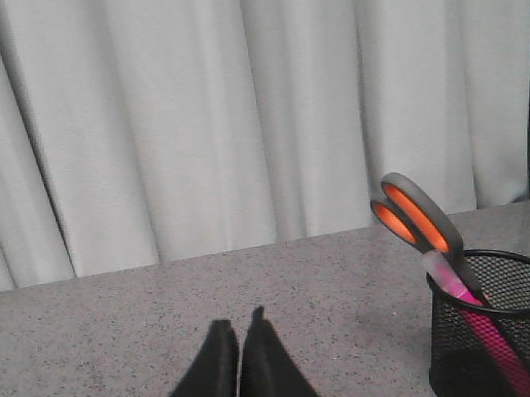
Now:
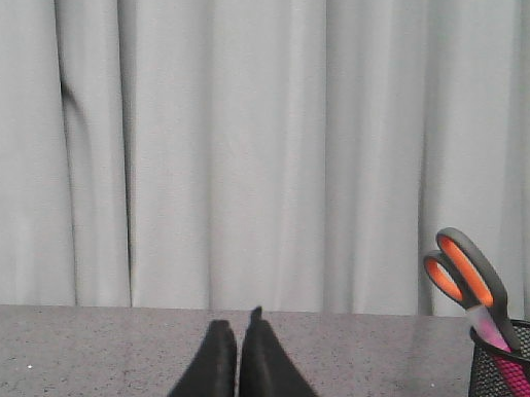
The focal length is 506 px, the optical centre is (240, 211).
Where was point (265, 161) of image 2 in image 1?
[188, 95]
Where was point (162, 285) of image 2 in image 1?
[103, 249]
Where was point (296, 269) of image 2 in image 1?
[243, 206]
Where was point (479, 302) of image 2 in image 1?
[433, 247]
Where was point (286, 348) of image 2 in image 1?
[244, 297]
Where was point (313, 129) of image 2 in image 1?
[235, 50]
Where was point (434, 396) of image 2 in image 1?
[397, 327]
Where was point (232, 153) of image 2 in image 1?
[149, 91]
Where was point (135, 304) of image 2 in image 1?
[79, 274]
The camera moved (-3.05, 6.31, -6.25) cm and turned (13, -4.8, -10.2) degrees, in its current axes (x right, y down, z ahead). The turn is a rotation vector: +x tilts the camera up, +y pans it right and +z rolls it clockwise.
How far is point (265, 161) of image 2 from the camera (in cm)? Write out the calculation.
In image 1: (188, 95)
Lens distortion: small
Corrected for the turn = (188, 95) rotated by (-13, 4.8, 10.2) degrees = (242, 208)
Parallax in y = 208 - 161 = 47 px
Pixels from centre = 208 - 211 = -3 px
Depth = (focal length * move down - pixels from centre * move ahead) / parallax = (506 * 6.31 - (-3) * (-6.25)) / 47 = (3192.86 - 18.75) / 47 = 3174.11 / 47 = 67.5 cm
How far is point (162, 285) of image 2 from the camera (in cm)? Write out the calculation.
In image 1: (103, 249)
Lens distortion: small
Corrected for the turn = (103, 249) rotated by (-13, 4.8, 10.2) degrees = (128, 344)
Parallax in y = 344 - 285 = 59 px
Pixels from centre = 344 - 211 = 133 px
Depth = (focal length * move down - pixels from centre * move ahead) / parallax = (506 * 6.31 - 133 * (-6.25)) / 59 = (3192.86 - (-831.25)) / 59 = 4024.11 / 59 = 68.2 cm
